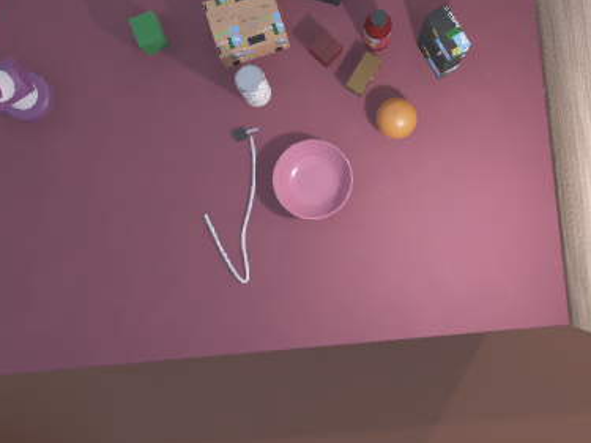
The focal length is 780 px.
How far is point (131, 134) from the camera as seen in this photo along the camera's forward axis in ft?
5.00

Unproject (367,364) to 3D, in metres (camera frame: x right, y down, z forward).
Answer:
(0.214, 0.421, 2.288)

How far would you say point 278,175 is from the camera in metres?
1.47

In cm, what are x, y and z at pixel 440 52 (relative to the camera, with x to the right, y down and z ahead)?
(25.7, -29.9, 135.7)

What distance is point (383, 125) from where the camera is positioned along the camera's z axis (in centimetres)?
143.3

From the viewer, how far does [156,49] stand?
1514mm

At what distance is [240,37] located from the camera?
56.68 inches

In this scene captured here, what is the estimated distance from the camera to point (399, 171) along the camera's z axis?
4.875 feet

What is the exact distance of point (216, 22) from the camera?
144.4cm

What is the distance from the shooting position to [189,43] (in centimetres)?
152.3
